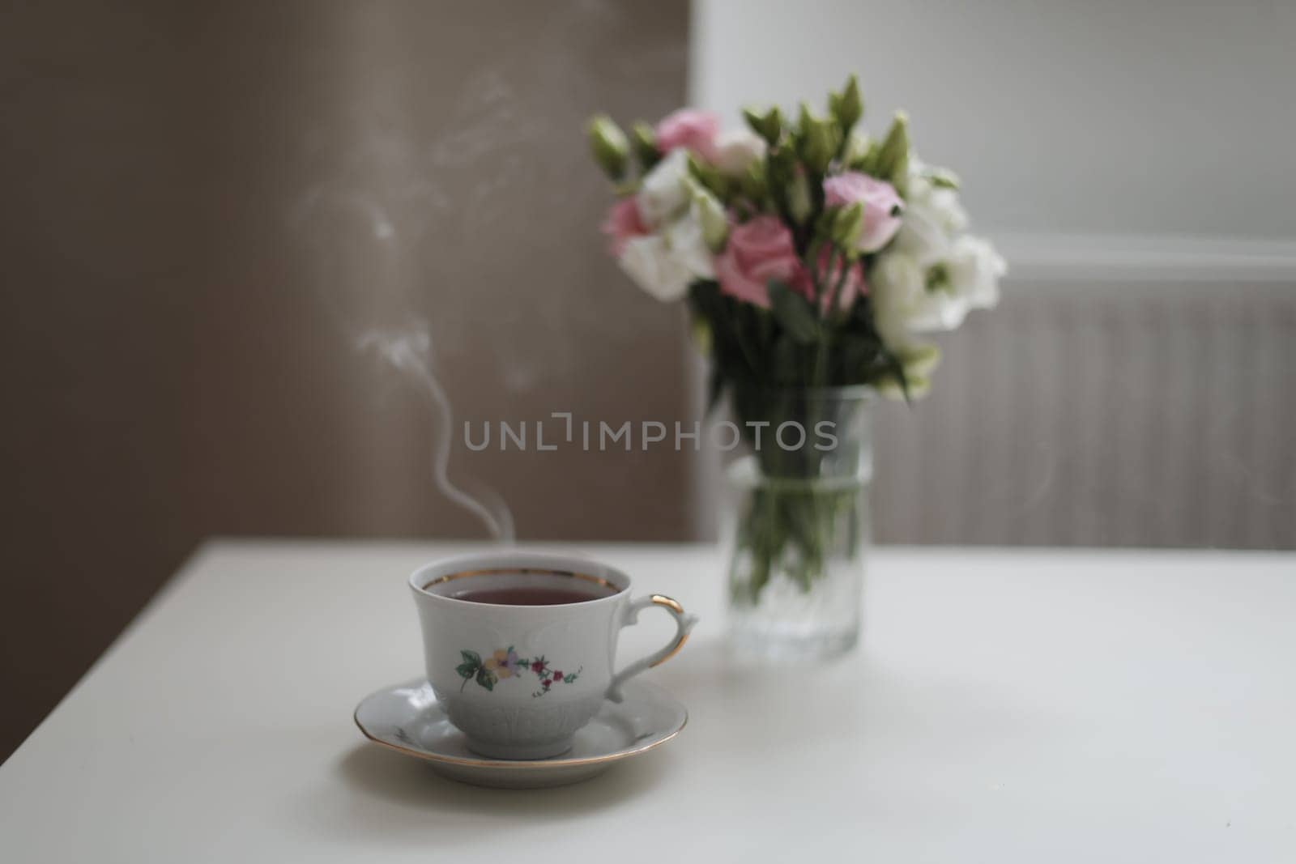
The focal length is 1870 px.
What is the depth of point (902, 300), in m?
1.028
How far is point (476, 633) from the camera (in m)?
0.859
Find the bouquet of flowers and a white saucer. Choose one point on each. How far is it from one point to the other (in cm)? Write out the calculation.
Bouquet of flowers: pixel (795, 267), depth ≈ 102.2 cm
White saucer: pixel (457, 762), depth ≈ 83.5 cm
Offset across the image ≈ 28.9 cm
Depth offset = 102.2 - 83.5 = 18.7 cm
Total distance = √(offset across the image² + depth offset²) = √(28.9² + 18.7²) = 34.4 cm
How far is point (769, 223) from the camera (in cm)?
102.6
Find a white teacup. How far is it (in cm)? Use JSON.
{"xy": [529, 645], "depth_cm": 85.8}
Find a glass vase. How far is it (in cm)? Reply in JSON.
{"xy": [800, 522], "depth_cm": 108.1}
